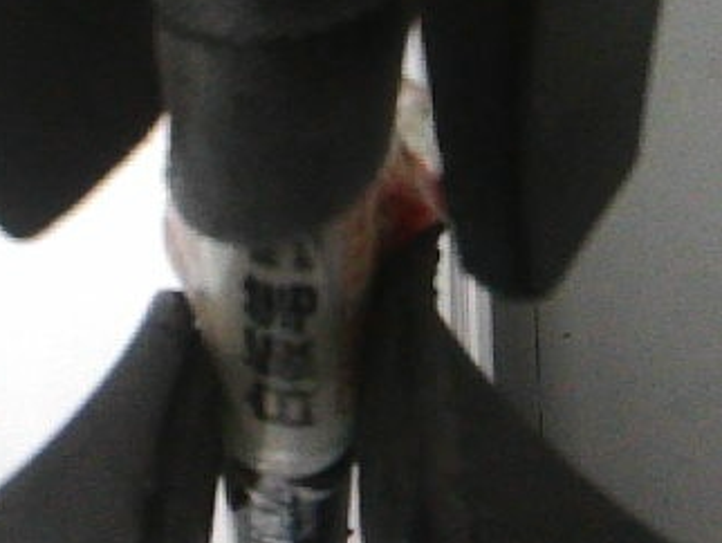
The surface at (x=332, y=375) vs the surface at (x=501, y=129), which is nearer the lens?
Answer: surface at (x=501, y=129)
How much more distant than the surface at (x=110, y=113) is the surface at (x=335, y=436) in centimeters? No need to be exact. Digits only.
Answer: 3
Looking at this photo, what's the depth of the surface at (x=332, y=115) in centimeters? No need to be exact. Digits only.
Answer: 8
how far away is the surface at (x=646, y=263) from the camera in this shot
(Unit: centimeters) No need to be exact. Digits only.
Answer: 109
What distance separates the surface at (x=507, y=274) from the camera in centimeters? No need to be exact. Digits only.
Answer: 9
